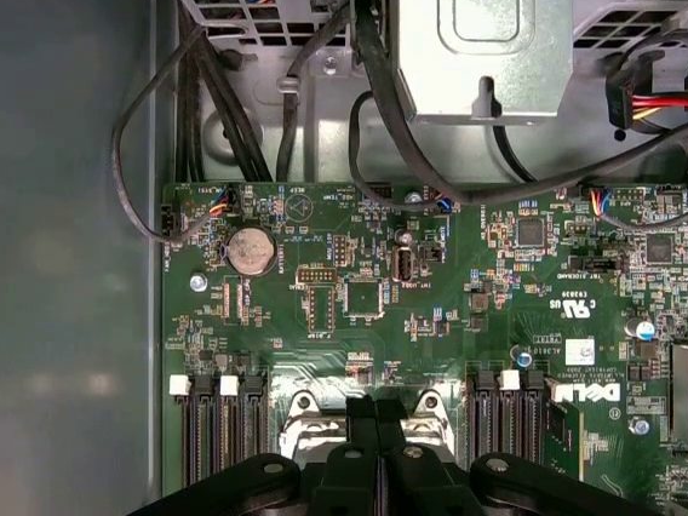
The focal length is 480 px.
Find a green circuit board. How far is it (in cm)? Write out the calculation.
Position in the image: (376, 301)
Opposite edges: (163, 336), (669, 348)
Size in the image = √((669 - 163)² + (348 - 336)²) = 506 px
Real size ≈ 22.5 cm
Depth = focal length · real size / size in the image = 480 · 22.5 / 506 = 21.3 cm
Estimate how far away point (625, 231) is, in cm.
21.2
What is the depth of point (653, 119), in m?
0.22
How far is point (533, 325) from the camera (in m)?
0.21
